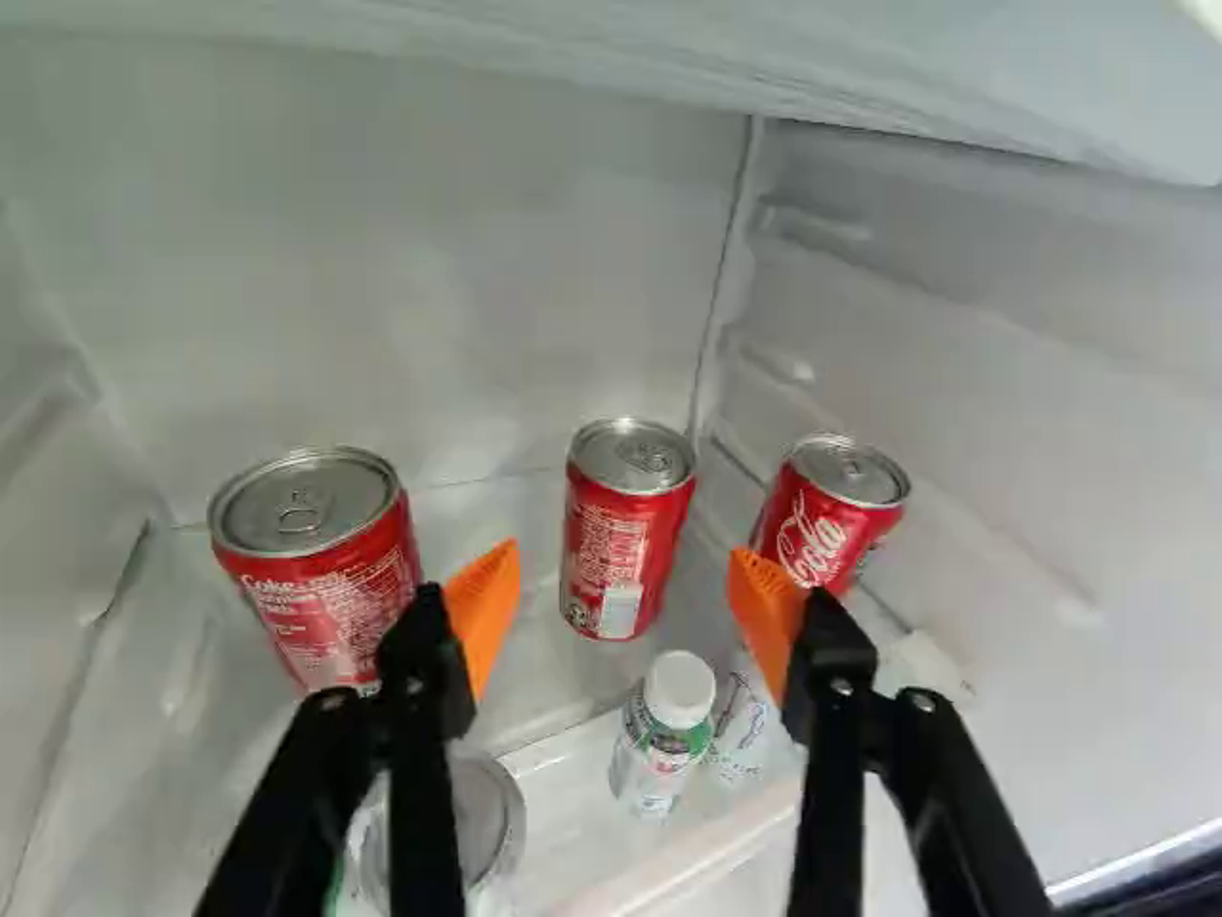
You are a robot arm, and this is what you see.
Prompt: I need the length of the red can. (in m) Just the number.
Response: 0.110

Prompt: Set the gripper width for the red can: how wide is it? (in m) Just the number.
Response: 0.051

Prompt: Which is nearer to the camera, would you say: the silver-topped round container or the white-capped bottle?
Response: silver-topped round container

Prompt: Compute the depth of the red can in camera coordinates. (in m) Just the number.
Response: 0.189

